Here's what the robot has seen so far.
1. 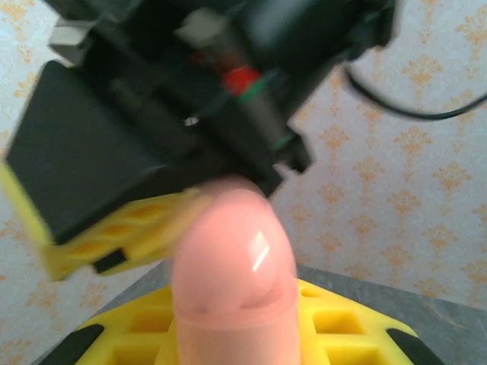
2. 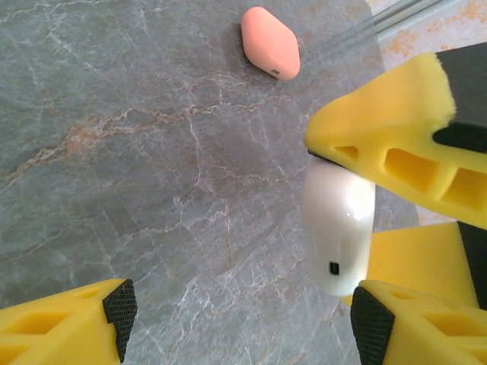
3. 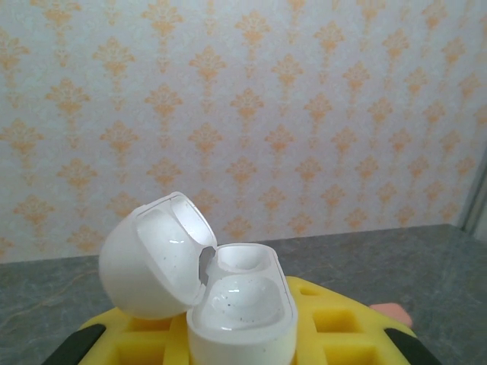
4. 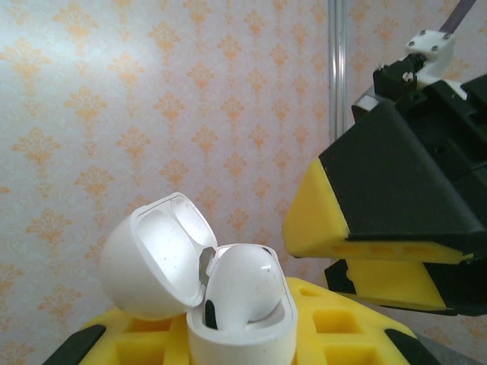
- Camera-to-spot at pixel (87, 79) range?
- 18.5 inches
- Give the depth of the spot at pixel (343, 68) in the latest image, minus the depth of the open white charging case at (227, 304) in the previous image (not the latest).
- 29.3 inches
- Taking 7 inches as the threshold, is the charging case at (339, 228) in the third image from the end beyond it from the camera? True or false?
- False
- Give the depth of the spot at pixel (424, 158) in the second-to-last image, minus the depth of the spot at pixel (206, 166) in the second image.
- 20.3 inches
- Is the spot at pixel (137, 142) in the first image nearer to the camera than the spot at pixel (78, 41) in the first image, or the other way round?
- The spot at pixel (137, 142) in the first image
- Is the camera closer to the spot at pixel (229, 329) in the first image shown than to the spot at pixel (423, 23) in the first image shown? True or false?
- True
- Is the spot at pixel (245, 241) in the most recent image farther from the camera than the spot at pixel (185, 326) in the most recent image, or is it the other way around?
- The spot at pixel (245, 241) in the most recent image
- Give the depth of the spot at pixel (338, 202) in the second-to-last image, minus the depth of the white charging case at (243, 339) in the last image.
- 24.2 inches
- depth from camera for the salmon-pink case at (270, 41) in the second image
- 8.6 inches
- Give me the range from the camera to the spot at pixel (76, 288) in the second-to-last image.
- 18.5 inches
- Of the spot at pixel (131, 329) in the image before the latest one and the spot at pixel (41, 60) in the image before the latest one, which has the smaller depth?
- The spot at pixel (131, 329) in the image before the latest one
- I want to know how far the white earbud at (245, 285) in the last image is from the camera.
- 2.4 inches
